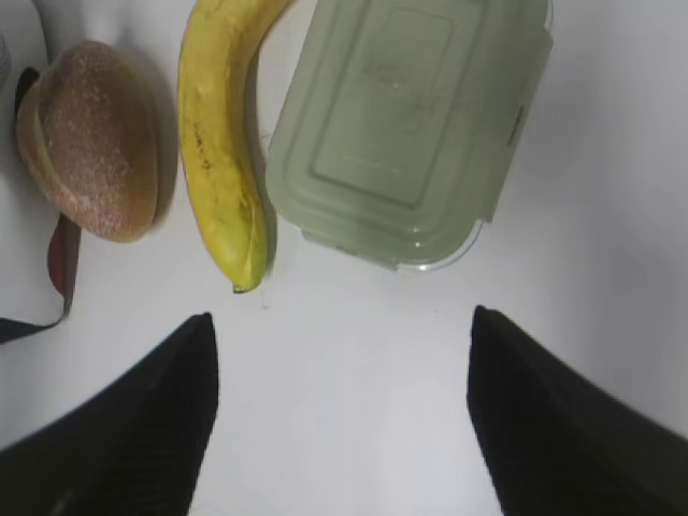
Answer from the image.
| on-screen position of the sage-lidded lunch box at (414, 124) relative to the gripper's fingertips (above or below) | above |
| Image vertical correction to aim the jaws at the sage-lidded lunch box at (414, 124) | up |
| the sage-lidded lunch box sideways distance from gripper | 34mm right |
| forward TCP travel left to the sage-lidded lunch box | 127mm |
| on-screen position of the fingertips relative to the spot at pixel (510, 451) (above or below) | above |
